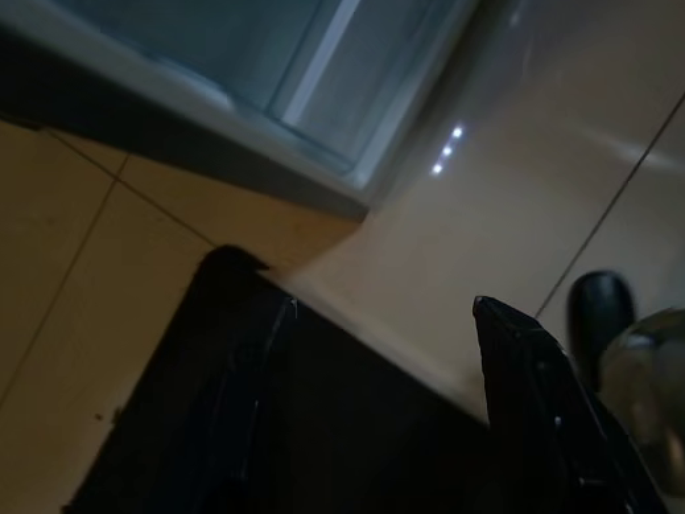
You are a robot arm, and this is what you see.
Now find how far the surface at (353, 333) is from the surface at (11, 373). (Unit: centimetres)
57.1 centimetres.
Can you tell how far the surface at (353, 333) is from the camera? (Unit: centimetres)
66.5 centimetres.
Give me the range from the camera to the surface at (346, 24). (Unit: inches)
15.3 inches.
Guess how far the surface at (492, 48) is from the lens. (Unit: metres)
0.583 metres.
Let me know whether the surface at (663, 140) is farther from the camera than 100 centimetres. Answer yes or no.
No.
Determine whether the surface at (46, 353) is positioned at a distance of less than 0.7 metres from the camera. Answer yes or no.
No.
